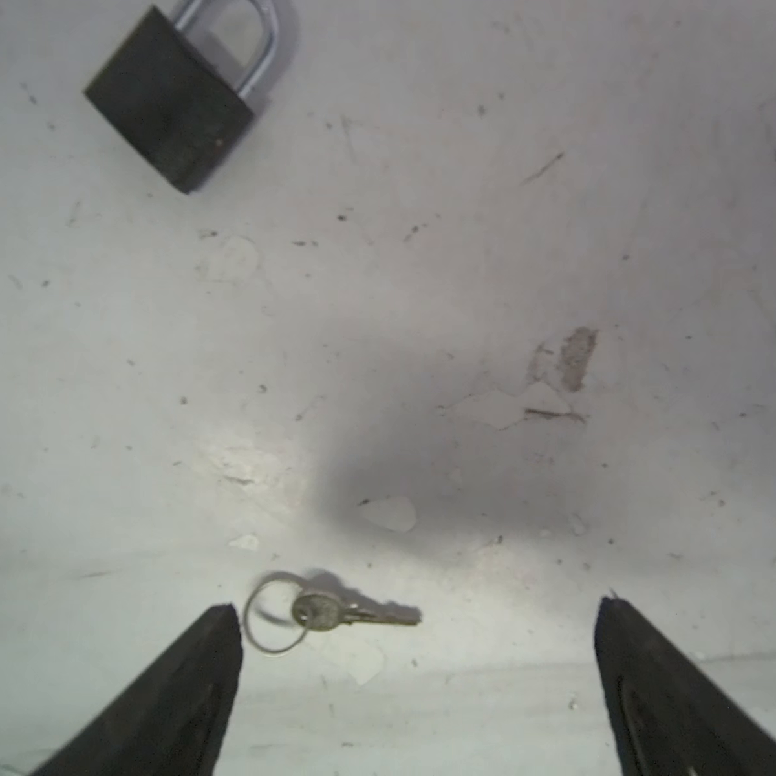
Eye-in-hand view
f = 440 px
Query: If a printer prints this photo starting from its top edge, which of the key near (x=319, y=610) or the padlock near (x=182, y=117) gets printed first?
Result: the padlock
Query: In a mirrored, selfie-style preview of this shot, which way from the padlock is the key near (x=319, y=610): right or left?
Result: left
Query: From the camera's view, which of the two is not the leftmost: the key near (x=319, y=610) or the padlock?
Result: the key
